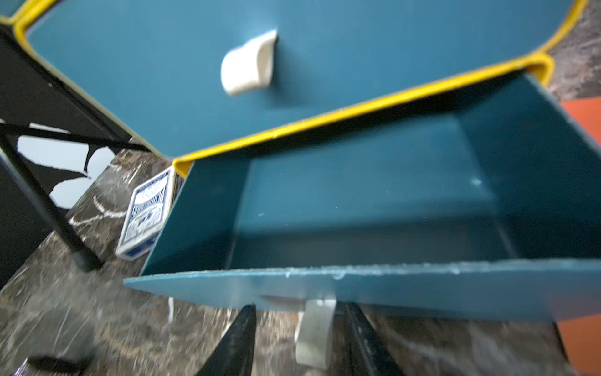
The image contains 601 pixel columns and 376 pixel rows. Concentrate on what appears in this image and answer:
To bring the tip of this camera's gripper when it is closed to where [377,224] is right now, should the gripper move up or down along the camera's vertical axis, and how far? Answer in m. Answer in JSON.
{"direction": "up", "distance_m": 0.033}

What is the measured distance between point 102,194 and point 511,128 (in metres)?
0.495

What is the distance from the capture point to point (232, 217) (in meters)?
0.166

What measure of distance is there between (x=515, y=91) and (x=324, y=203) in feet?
0.337

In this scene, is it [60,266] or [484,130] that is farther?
[60,266]

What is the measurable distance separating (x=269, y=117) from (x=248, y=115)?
0.010m

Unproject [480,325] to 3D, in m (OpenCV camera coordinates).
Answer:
(0.085, 0.057, 0.097)

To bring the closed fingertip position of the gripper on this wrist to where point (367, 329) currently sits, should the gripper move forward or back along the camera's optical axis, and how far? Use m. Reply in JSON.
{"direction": "back", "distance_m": 0.020}

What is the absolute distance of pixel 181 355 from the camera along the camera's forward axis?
0.148 meters

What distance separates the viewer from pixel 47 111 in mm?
382

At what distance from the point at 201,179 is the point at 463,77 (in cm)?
14.8

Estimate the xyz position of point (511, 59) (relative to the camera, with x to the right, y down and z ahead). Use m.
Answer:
(0.074, -0.043, 0.072)

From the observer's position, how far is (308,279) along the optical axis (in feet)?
0.237

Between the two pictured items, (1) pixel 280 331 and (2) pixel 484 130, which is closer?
(2) pixel 484 130

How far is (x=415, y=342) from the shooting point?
0.103 m

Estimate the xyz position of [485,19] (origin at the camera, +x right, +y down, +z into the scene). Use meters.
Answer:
(0.058, -0.050, 0.065)

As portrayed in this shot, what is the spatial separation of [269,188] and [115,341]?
0.178 m

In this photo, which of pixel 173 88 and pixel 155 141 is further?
pixel 155 141

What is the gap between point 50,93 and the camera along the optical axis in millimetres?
385

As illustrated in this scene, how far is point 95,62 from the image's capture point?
8.7 cm

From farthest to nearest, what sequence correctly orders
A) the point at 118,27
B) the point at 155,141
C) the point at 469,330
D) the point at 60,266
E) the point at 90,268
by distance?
1. the point at 60,266
2. the point at 90,268
3. the point at 155,141
4. the point at 469,330
5. the point at 118,27

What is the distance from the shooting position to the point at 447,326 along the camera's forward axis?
101 mm

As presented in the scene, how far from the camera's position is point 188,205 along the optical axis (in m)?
0.136

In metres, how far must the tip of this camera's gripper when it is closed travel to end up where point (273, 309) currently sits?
0.040

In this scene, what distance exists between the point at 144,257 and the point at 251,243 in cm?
14.3

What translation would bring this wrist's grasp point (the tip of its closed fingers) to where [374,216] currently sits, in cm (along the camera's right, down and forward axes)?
(4.7, -3.7, 3.4)

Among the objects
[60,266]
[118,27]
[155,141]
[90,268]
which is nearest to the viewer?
[118,27]
